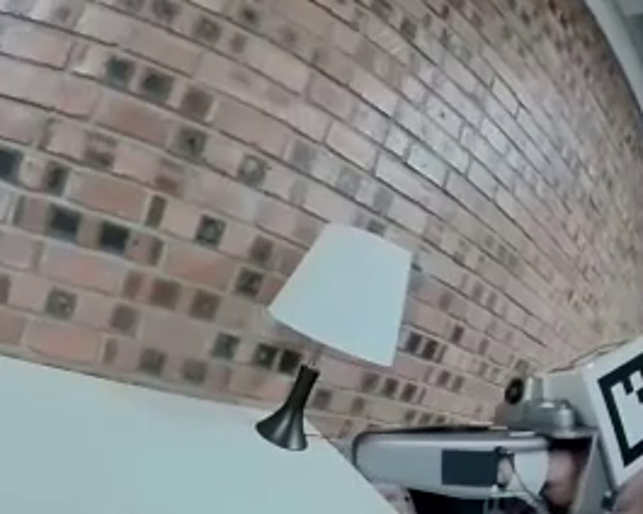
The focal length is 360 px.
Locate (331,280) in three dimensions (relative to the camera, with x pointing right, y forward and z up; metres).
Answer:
(0.014, 0.528, -0.032)

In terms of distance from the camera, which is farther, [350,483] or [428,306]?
[428,306]

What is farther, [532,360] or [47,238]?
[532,360]

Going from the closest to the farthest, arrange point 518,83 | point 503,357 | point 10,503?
point 10,503 < point 518,83 < point 503,357

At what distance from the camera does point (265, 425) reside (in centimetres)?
56.3

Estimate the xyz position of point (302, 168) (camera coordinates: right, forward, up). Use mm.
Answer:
(-31, 651, 155)

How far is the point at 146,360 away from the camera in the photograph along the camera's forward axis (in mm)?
536

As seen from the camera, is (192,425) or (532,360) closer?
(192,425)

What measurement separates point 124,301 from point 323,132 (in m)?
0.451

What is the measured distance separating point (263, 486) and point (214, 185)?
1.498ft

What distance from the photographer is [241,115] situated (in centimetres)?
58.6

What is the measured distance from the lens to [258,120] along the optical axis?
1.973 ft

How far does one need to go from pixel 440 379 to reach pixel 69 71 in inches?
39.74

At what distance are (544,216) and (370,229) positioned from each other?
66.3 centimetres

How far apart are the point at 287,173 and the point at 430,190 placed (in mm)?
339

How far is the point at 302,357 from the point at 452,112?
628 millimetres

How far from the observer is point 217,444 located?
461mm

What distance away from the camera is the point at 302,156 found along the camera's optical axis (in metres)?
0.649

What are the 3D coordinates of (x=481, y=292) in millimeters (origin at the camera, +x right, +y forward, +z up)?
(416, 951, -80)

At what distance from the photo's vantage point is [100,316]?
0.493 metres

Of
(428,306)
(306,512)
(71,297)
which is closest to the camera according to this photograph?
(306,512)

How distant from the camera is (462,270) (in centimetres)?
89.9

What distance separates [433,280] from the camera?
84.9cm
